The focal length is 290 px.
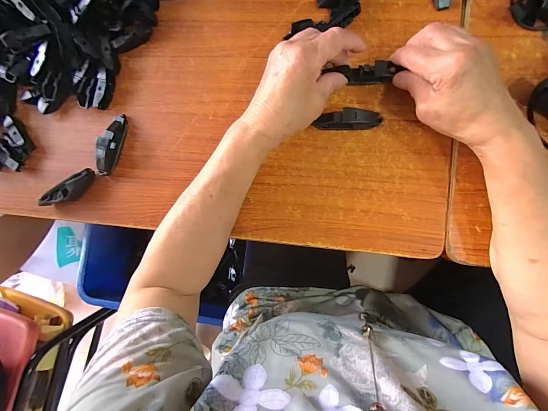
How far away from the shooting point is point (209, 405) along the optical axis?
195mm

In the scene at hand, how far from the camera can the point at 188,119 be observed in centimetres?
38.1

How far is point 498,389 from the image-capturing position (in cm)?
20.6

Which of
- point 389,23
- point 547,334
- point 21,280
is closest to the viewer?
point 547,334

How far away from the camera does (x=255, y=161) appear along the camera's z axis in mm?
308

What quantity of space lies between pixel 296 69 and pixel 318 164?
4.39 inches

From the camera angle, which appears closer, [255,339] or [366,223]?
[255,339]

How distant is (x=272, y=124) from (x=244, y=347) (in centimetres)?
21.3

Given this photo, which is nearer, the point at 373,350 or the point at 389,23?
the point at 373,350

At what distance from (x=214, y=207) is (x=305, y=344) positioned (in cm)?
16.2

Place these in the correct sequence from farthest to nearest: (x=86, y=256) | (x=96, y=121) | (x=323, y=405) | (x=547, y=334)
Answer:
(x=86, y=256) > (x=96, y=121) > (x=547, y=334) > (x=323, y=405)

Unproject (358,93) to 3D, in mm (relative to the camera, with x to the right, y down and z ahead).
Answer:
(102, -134, 345)

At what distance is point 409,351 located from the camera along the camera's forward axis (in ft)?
0.841

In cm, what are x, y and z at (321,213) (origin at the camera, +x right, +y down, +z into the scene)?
(5.7, 1.0, 34.0)

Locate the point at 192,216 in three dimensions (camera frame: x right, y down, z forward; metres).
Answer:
(-0.085, 0.012, 0.308)

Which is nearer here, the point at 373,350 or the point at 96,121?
the point at 373,350

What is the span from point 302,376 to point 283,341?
1.68 inches

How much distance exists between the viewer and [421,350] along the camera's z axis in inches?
10.06

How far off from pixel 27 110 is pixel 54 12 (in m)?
0.136

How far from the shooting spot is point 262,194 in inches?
13.86

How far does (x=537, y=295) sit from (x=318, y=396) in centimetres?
22.3

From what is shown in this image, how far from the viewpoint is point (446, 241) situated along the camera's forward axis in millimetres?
312

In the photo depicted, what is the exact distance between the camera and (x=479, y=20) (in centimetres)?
32.7
